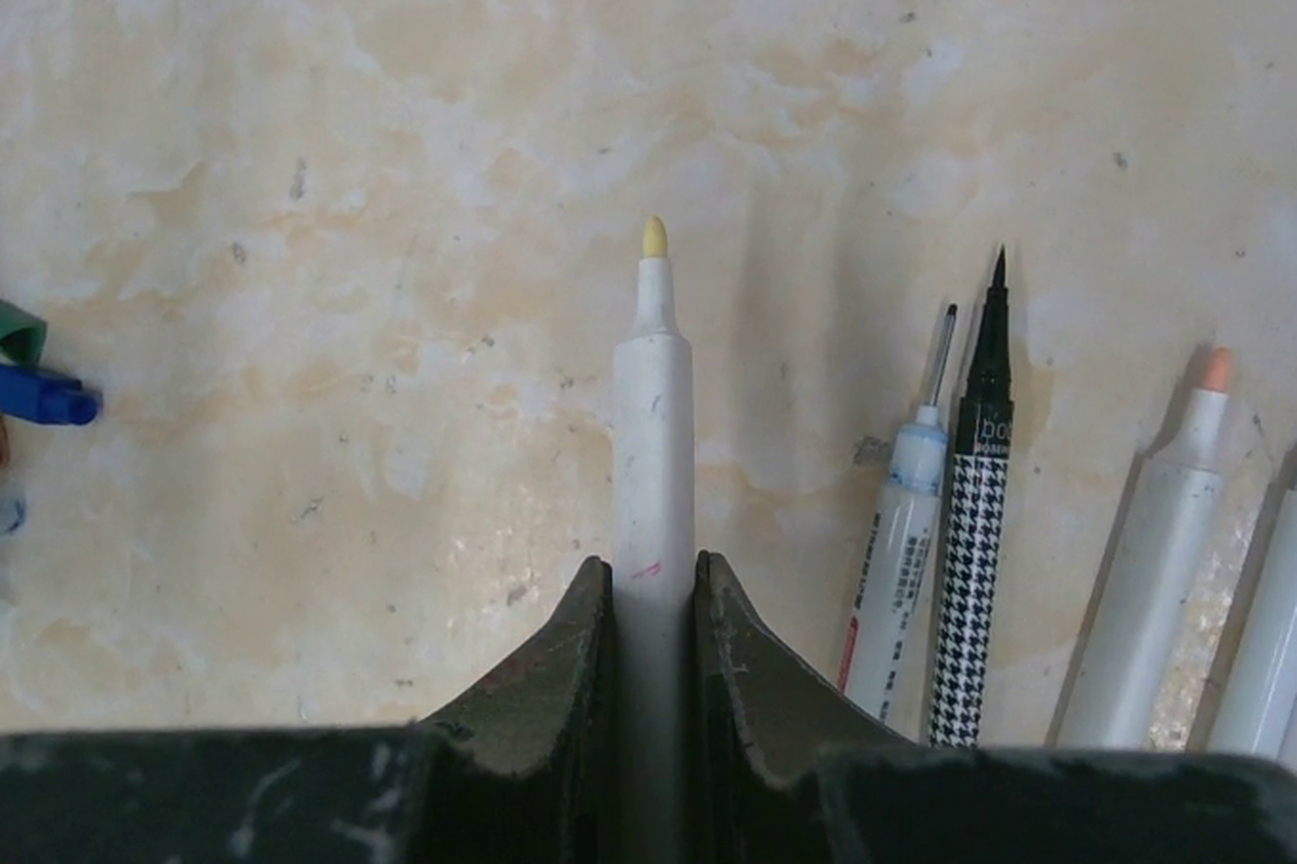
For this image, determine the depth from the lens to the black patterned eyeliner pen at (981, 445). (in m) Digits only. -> 0.148
